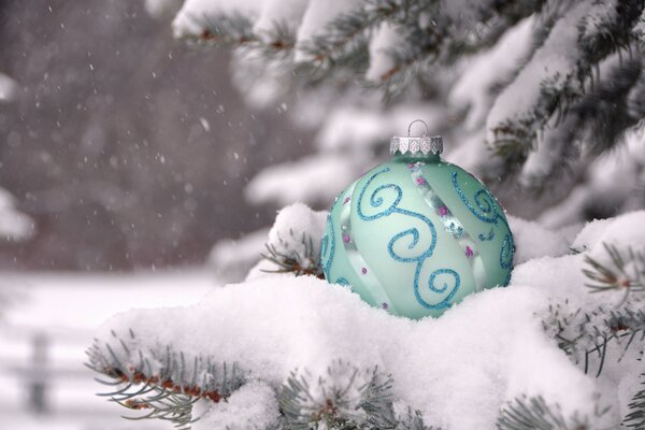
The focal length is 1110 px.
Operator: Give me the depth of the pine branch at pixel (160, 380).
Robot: 16 in.
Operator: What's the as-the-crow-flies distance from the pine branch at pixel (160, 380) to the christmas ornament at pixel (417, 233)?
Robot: 5 in.
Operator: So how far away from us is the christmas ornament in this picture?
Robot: 19 in.
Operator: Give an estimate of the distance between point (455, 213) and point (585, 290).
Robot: 3 in.
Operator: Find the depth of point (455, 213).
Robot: 19 in.
